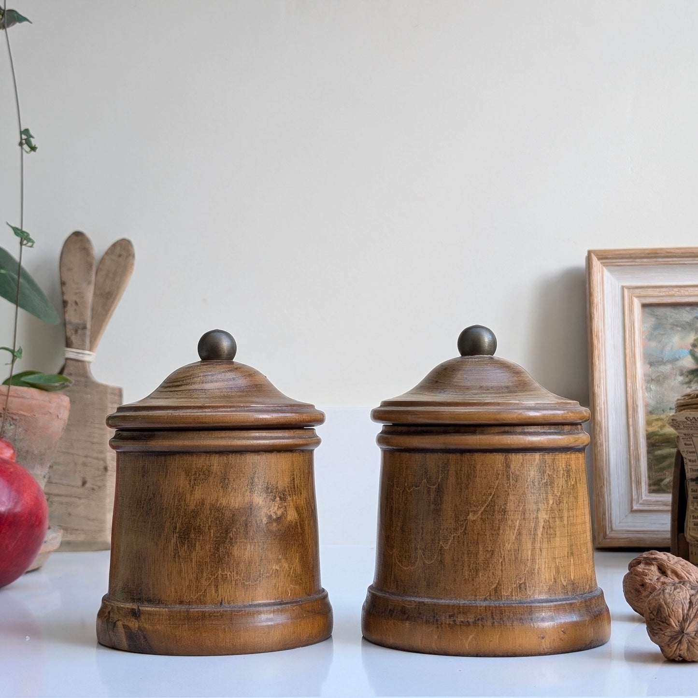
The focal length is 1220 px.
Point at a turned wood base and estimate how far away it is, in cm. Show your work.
Location: (485, 626)
Endpoints: (362, 624), (608, 626)
Apparent size = √((608 - 362)² + (626 - 624)²) = 246 px
Actual size ≈ 12.1 cm
Distance = focal length × actual size / apparent size = 1220 × 12.1 / 246 = 60.0 cm
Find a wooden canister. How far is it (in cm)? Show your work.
Location: (484, 515)
Endpoints: (470, 328), (492, 655)
Apparent size = √((492 - 470)² + (655 - 328)²) = 328 px
Actual size ≈ 16.2 cm
Distance = focal length × actual size / apparent size = 1220 × 16.2 / 328 = 60.3 cm
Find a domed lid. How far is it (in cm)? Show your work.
Location: (216, 396)
Endpoints: (106, 417), (322, 413)
Apparent size = √((322 - 106)² + (417 - 413)²) = 216 px
Actual size ≈ 11.0 cm
Distance = focal length × actual size / apparent size = 1220 × 11.0 / 216 = 62.1 cm
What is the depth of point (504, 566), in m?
0.60
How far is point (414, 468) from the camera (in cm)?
61.4
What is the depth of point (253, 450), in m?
0.61
